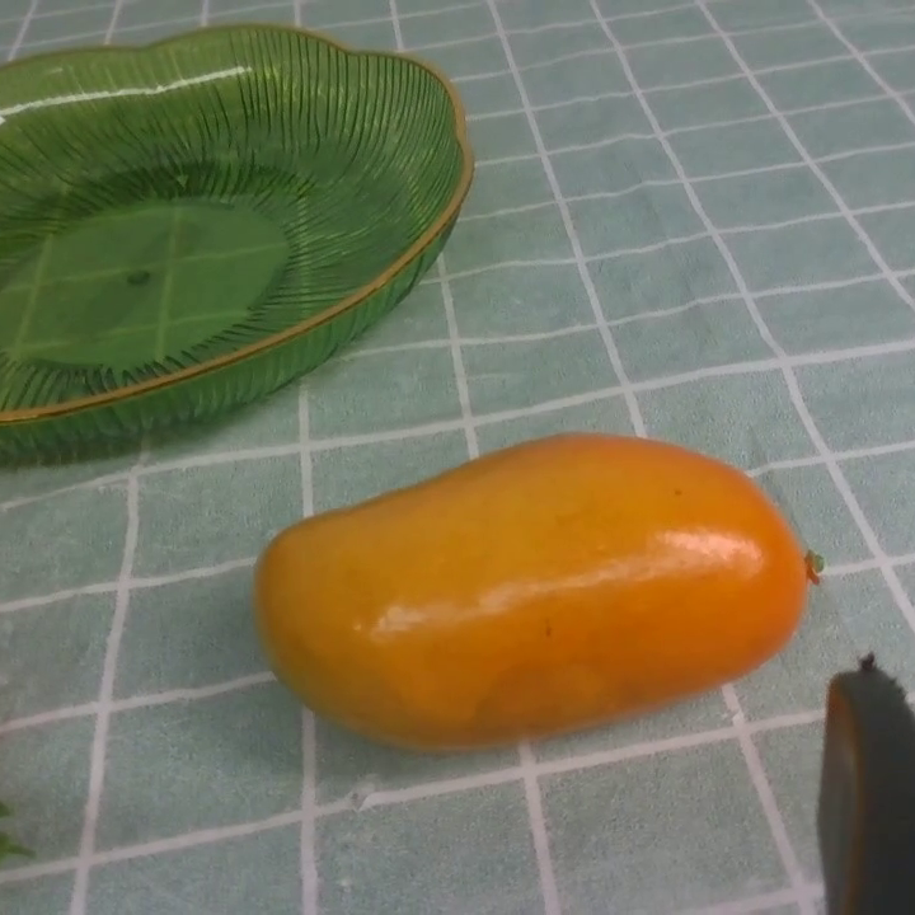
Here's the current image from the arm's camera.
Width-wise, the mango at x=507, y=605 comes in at 6 cm.
